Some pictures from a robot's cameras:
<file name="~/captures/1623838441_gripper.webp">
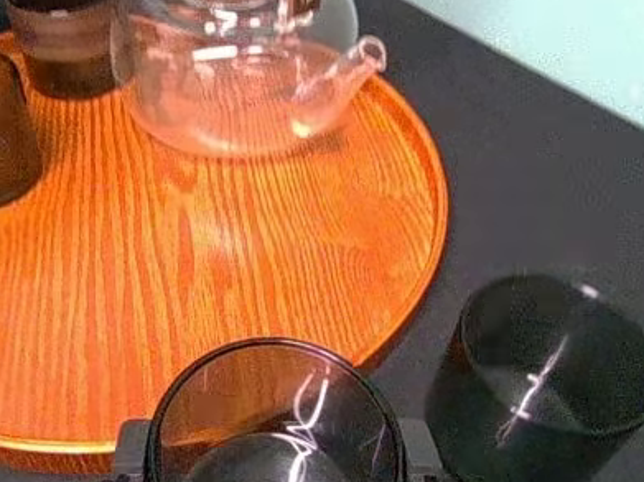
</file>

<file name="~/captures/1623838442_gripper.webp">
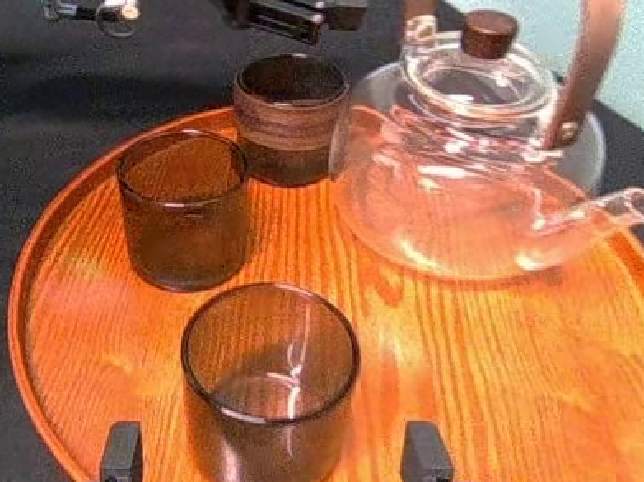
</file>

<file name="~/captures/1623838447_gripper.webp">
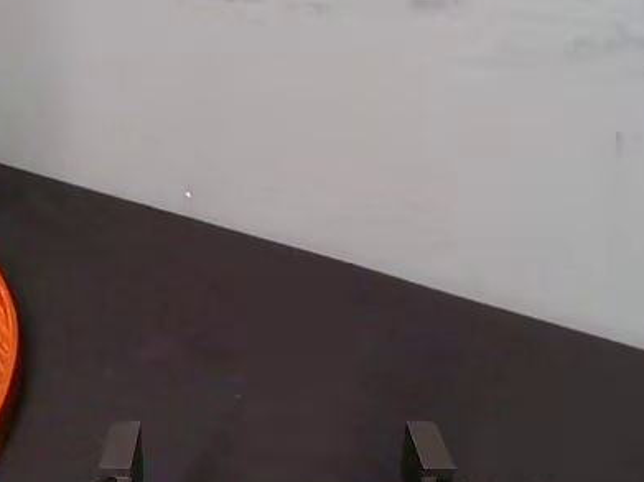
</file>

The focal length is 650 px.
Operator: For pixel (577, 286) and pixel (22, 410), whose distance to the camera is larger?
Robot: pixel (577, 286)
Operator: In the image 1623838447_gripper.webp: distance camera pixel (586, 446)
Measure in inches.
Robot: 12.3
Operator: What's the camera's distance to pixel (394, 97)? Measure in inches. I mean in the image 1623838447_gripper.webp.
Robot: 14.1
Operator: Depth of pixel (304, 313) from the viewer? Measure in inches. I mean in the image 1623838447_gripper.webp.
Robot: 15.0
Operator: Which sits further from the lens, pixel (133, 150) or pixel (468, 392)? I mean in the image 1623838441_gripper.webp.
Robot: pixel (133, 150)
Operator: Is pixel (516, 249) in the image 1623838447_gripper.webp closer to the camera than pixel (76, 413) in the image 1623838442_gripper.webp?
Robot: no
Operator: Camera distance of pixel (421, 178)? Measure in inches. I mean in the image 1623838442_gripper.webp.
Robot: 13.0
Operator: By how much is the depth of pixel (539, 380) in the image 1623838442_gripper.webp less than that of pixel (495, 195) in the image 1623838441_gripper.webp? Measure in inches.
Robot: 2.3
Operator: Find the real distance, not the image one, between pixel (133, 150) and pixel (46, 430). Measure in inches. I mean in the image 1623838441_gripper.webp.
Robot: 7.1
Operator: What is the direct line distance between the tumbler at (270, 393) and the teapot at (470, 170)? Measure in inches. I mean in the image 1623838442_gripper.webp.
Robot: 5.6
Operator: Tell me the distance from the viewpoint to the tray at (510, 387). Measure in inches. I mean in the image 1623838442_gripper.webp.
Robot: 12.1
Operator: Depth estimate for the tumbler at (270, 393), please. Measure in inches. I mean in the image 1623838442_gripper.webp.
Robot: 11.5
